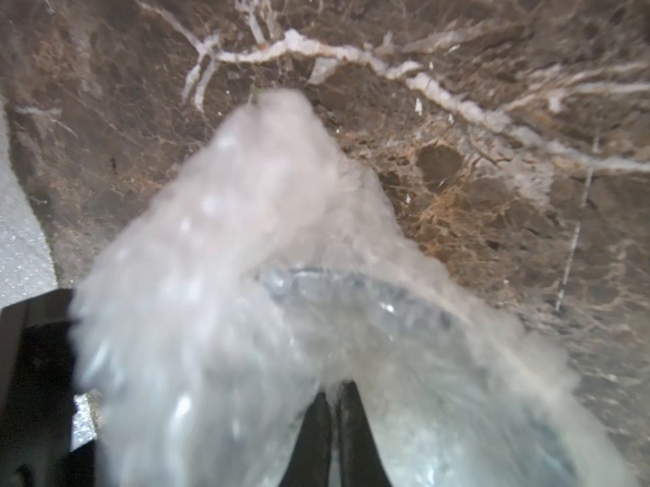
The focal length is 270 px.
1. Depth to the point at (x=384, y=77), please. In centimeters, please.
10.3 cm
2. Is the point at (x=308, y=76) less than 30 cm out from the lens?
yep
3. I'm trying to tell which is farther from the camera, the point at (x=111, y=240) or the point at (x=403, y=123).
the point at (x=111, y=240)
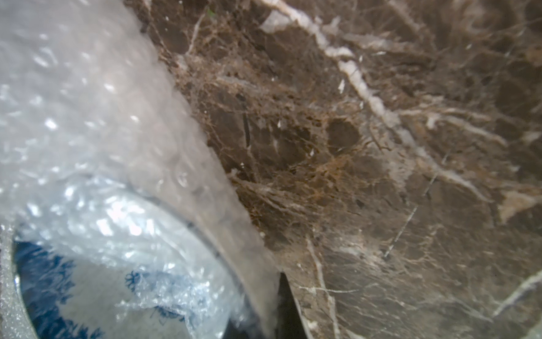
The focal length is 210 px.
4. Depth to the point at (x=379, y=3), please. In centimeters, please.
8.8 cm
5. Is the point at (x=457, y=273) less than 7 cm out from the lens?
nope
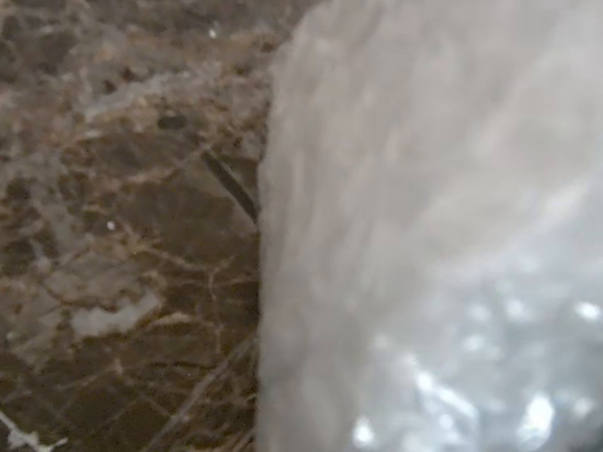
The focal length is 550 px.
6. Depth to the point at (x=112, y=405), please. In centimeters, please.
9.5 cm
7. Is the point at (x=123, y=188) less than 20 cm out from the lens?
yep
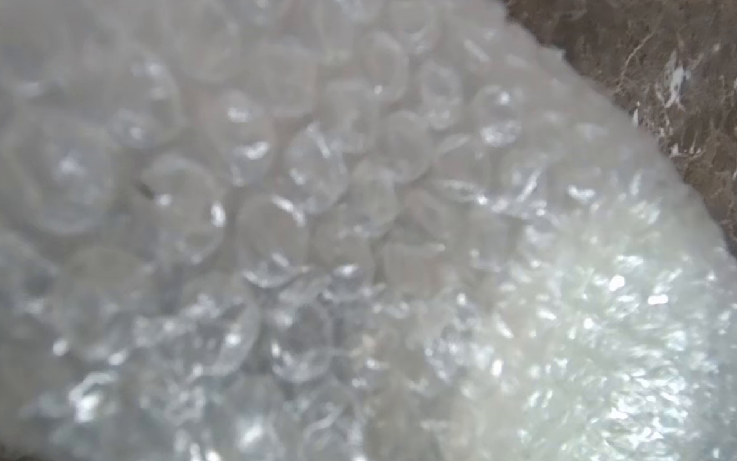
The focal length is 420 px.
8. Depth to the point at (x=692, y=109), please. In centimeters, please.
29.8 cm
9. Is the point at (x=698, y=146) less than 20 cm out from the lens?
nope
